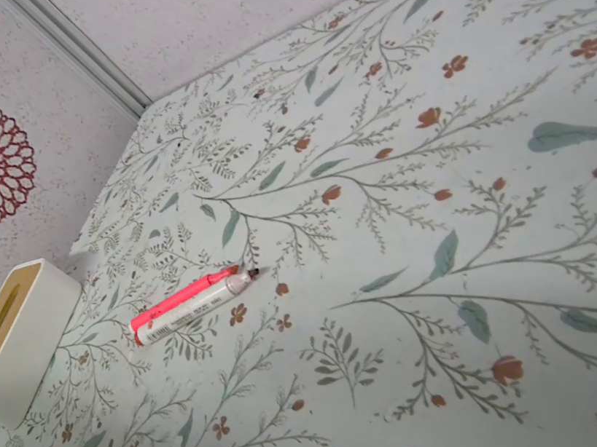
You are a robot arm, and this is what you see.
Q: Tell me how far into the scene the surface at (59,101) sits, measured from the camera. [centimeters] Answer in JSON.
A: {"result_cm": 72.6}
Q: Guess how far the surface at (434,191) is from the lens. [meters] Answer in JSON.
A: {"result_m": 0.326}
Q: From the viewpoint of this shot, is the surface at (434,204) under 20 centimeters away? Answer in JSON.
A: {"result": false}
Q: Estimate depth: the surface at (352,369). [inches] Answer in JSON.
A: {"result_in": 11.3}
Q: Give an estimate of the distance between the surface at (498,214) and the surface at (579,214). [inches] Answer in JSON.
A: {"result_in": 1.3}
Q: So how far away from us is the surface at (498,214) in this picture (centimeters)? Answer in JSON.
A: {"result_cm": 29.3}
